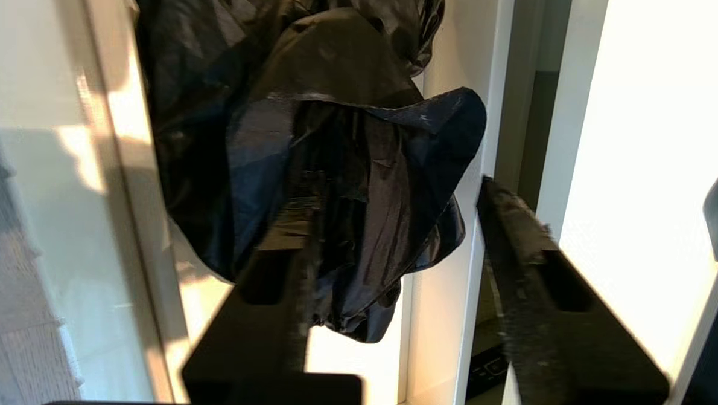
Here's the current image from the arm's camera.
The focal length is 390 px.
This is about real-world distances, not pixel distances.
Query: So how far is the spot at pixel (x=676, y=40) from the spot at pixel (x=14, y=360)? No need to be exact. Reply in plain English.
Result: I get 28 inches.
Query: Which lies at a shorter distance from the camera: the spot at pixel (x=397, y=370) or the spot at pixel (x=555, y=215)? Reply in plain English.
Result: The spot at pixel (x=555, y=215) is nearer the lens.
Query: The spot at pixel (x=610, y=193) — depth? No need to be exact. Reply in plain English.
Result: It's 8 inches away.
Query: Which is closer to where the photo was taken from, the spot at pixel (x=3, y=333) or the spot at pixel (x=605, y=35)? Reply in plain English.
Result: The spot at pixel (x=605, y=35) is the nearer one.
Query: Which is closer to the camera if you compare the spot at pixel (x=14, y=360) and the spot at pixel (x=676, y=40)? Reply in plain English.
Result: I'd say the spot at pixel (x=676, y=40).
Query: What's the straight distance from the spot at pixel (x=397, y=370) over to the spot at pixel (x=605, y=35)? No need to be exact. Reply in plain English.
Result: Roughly 12 inches in a straight line.
